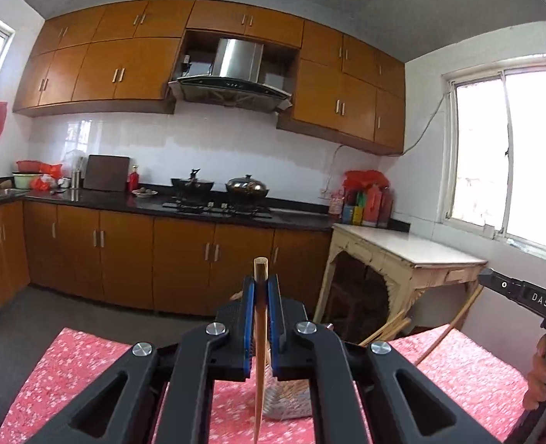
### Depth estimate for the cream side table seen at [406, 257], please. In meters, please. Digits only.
0.898

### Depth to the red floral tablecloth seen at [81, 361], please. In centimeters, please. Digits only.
29.5

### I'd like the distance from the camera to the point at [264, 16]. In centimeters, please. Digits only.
136.6

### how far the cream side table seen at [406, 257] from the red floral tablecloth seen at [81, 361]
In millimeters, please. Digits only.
1127

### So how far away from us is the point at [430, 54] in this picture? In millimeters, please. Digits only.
1400

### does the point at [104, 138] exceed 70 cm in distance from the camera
yes

